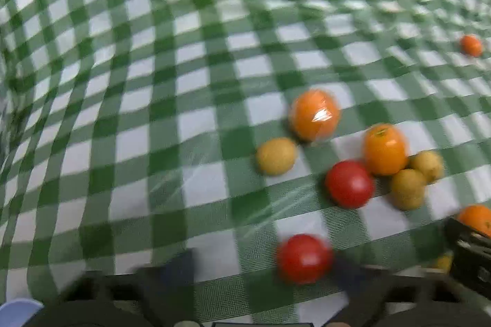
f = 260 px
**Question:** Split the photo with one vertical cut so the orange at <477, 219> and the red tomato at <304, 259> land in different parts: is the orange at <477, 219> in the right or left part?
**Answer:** Right

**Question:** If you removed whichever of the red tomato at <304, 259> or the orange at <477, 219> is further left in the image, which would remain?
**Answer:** The orange

